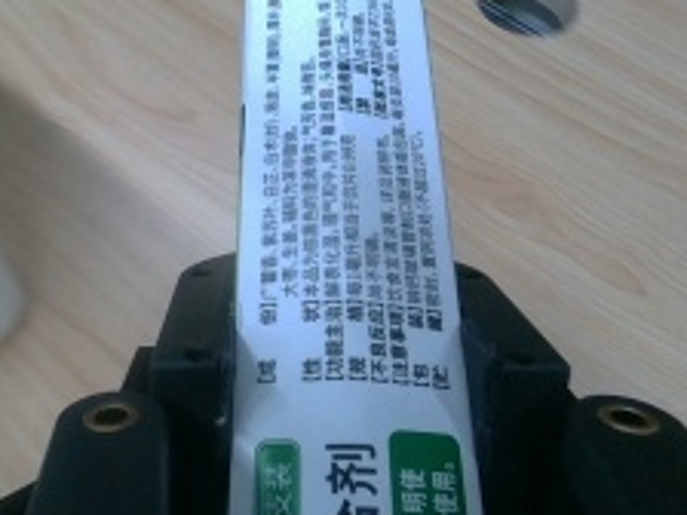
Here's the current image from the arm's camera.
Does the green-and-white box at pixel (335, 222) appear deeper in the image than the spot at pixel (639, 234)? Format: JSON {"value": false}
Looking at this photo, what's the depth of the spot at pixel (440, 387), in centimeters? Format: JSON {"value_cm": 8.1}
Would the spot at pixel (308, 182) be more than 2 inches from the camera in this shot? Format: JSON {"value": true}
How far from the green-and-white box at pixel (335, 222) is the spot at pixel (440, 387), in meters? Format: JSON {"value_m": 0.026}
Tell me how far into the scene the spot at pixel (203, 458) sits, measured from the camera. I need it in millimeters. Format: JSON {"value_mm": 76}
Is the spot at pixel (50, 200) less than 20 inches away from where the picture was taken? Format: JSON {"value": true}
